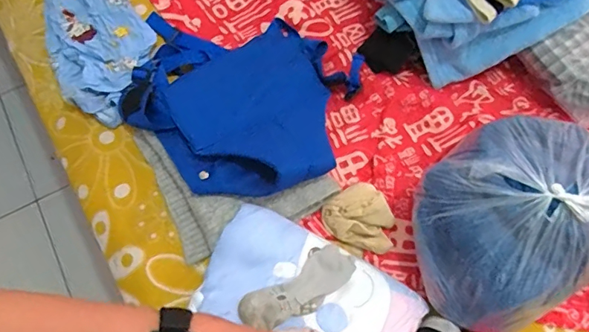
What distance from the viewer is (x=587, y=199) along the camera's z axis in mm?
508

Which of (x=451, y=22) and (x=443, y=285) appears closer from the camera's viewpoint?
(x=443, y=285)

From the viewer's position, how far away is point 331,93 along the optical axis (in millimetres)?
747

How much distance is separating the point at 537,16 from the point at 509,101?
0.447 feet

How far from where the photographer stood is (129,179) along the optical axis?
71.9 centimetres

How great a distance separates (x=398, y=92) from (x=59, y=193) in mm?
1003

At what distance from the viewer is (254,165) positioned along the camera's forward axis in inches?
24.84

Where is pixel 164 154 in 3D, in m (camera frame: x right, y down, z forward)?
(-0.194, -0.017, 0.695)

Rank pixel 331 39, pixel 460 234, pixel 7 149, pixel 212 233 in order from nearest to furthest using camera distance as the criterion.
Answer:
pixel 460 234, pixel 212 233, pixel 331 39, pixel 7 149

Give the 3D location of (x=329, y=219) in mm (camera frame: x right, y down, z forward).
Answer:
(50, 78, 674)

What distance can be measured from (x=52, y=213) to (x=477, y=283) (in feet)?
3.86

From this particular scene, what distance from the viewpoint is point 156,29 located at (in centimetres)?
79.3

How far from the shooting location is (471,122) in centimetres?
72.7

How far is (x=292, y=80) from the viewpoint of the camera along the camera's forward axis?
720mm

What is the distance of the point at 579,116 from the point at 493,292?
33.0 centimetres

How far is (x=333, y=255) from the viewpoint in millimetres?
626

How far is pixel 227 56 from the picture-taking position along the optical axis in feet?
2.43

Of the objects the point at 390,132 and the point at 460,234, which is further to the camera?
the point at 390,132

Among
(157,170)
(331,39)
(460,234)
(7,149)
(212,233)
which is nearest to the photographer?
(460,234)

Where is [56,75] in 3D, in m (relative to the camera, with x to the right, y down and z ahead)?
(-0.397, -0.151, 0.778)

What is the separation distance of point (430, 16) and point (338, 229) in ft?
1.09

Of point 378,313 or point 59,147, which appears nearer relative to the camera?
point 378,313

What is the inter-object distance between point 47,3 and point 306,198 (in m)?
0.54
